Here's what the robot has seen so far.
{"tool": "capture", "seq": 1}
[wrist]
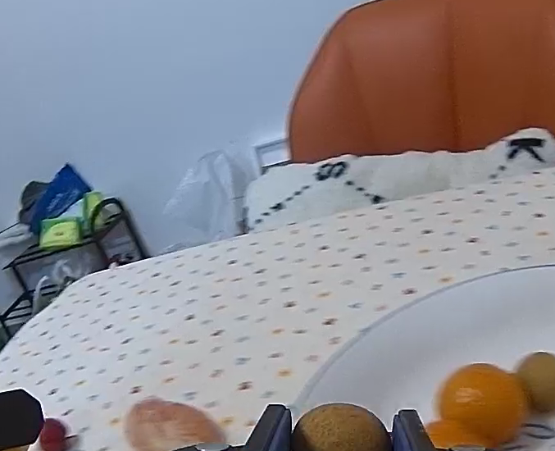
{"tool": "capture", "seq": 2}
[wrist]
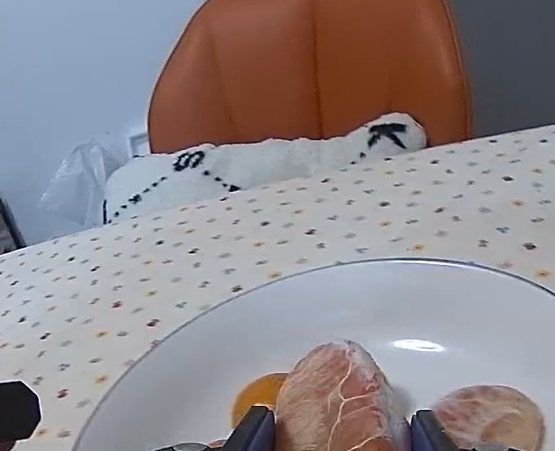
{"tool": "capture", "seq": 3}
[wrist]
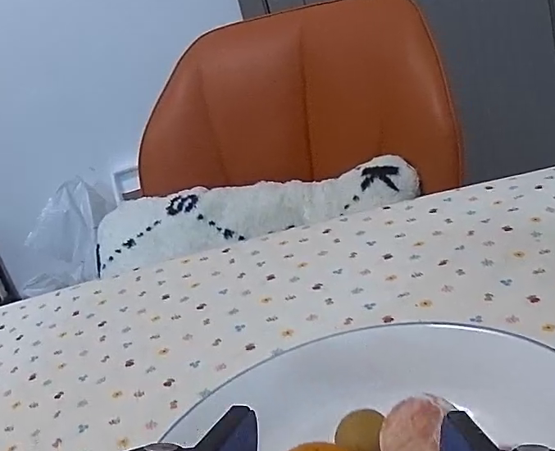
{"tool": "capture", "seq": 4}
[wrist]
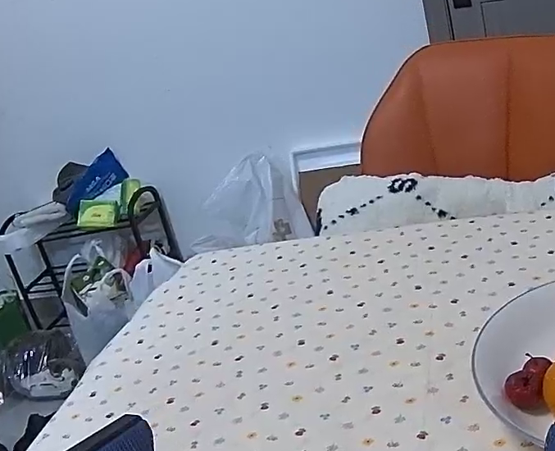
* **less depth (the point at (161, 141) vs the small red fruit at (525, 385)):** small red fruit at (525, 385)
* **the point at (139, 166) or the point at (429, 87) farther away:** point at (139, 166)
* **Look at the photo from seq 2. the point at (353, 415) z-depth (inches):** 5.1
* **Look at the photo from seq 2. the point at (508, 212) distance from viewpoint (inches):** 14.4
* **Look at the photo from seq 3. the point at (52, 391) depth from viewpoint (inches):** 15.8
